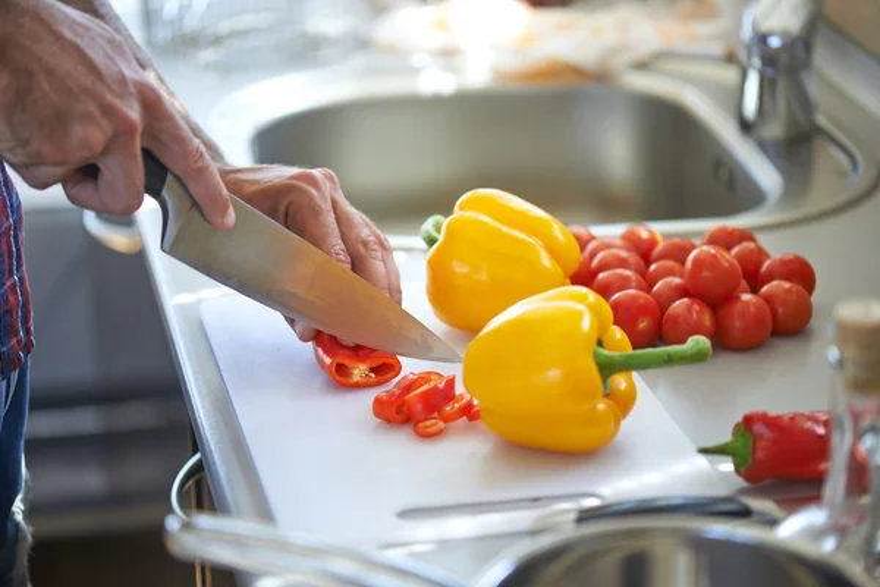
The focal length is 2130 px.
(1) Which is the closer of the two, the red chili pepper located at (782, 446) or the stainless steel sink located at (544, 144)?
Solution: The red chili pepper
(2) Which is the closer of the two, the yellow bell pepper located at (562, 370) or point (291, 132)?
Solution: The yellow bell pepper located at (562, 370)
(3) At what distance from the camera does the red pepper slice located at (354, 363) appear?
Solution: 1.26m
(4) What is the depth value of the knife located at (283, 270)?
Solution: 1.28m
(5) Distance of the cherry tomato located at (712, 273) from the lens?
Solution: 1.31m
